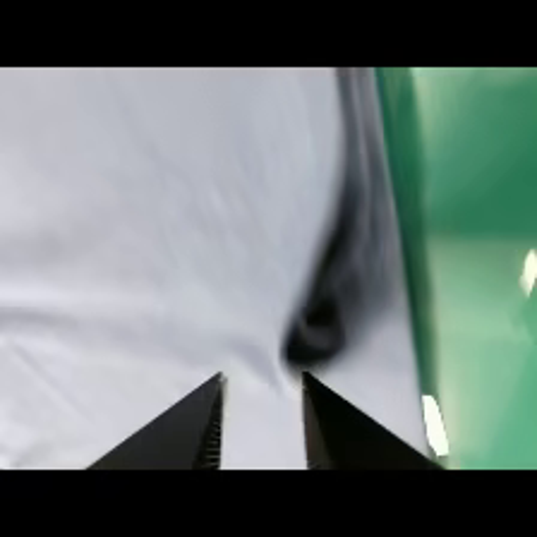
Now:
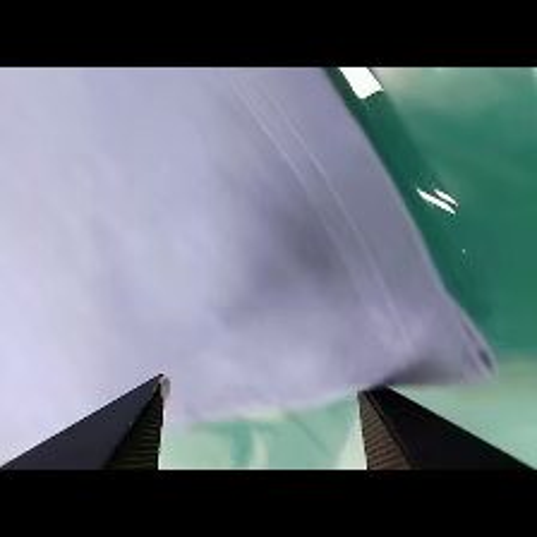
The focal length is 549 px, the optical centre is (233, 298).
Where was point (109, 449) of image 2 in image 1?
on the gripper
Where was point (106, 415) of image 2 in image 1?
on the gripper
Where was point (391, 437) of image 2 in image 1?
on the gripper
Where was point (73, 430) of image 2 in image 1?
on the gripper
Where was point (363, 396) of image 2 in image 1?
on the gripper
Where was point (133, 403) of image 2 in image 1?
on the gripper
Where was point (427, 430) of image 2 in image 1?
on the gripper
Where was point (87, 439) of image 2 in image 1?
on the gripper
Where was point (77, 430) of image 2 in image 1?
on the gripper
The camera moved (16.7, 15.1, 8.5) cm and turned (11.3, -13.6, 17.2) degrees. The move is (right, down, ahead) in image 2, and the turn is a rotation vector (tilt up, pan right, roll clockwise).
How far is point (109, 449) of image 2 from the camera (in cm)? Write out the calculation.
Same point in image 1: it moves with the camera, so can't triangulate
Depth by eye ≈ 14.1 cm
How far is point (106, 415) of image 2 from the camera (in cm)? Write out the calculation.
Same point in image 1: it moves with the camera, so can't triangulate
Depth by eye ≈ 15.9 cm
